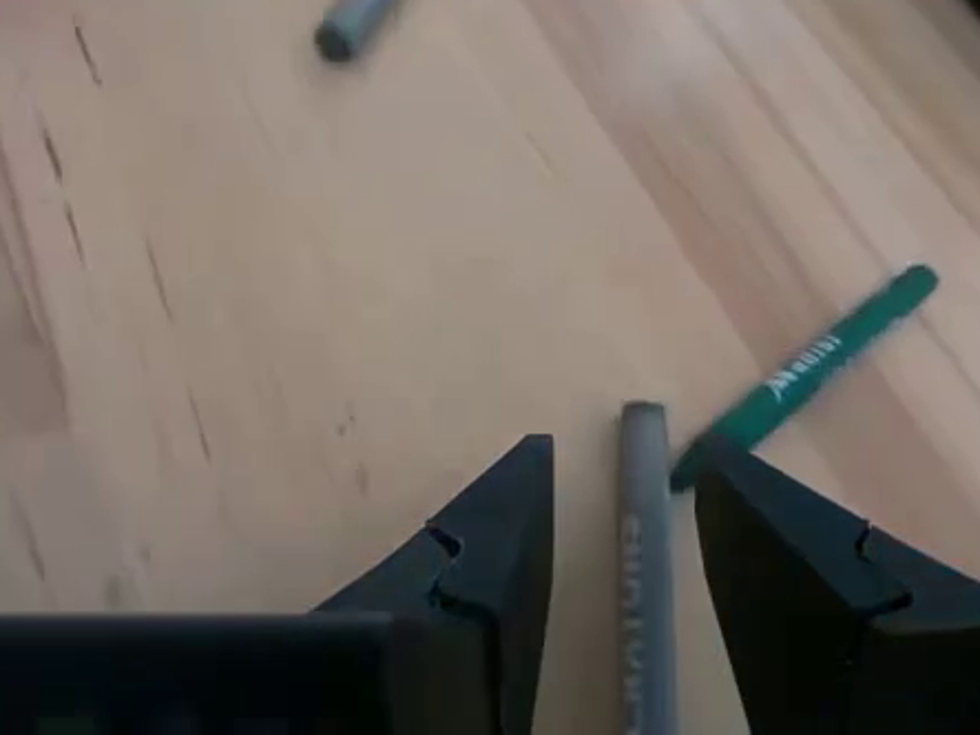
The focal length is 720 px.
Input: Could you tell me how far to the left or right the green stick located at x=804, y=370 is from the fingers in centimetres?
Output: 3.6 centimetres right
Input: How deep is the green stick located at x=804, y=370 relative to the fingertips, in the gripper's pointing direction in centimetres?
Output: 3.4 centimetres
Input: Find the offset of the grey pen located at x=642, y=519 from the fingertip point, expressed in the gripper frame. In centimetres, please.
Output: 0.2 centimetres right, then 1.2 centimetres down, then 0.3 centimetres forward
